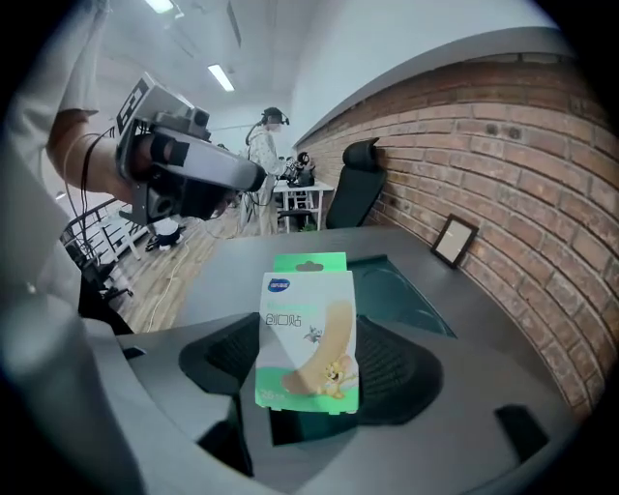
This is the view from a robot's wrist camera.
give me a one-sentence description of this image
A fisheye view of an office-like room shows a green and white box held up over a grey table, with a brick wall on the right and people working with handheld devices.
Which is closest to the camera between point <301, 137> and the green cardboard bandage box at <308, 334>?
The green cardboard bandage box at <308, 334>.
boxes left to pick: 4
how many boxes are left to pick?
There are 4 boxes left to pick.
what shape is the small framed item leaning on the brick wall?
It's rectangular.
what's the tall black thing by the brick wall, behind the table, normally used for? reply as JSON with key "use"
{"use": "sitting on, as an office chair with a headrest"}
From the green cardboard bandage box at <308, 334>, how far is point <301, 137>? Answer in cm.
287.5 cm.
